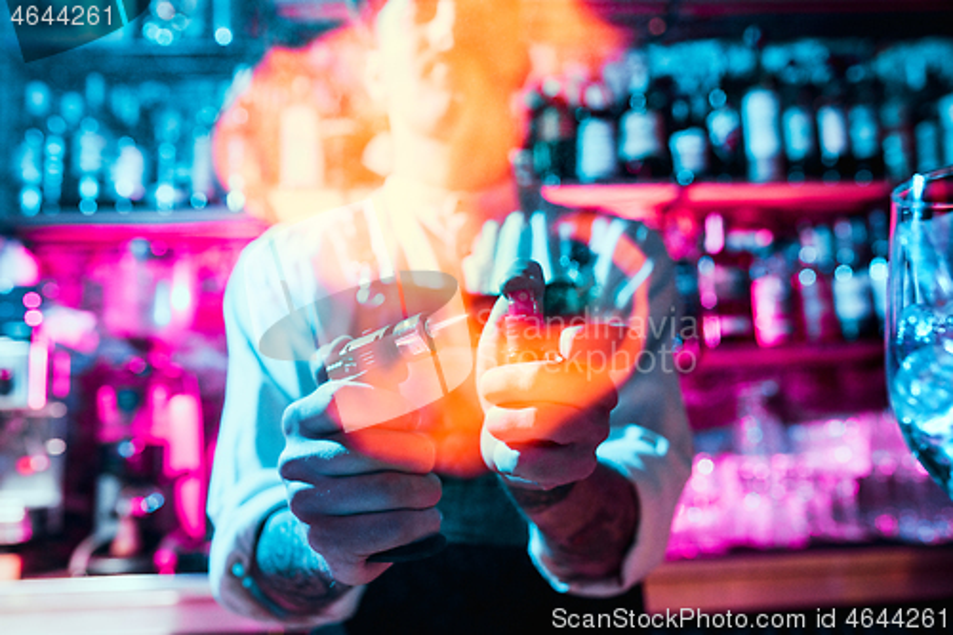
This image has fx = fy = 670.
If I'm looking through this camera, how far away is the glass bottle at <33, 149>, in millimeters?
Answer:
1290 mm.
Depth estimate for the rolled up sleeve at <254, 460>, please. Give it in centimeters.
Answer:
53.0 cm.
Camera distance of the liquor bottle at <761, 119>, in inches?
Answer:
54.5 in.
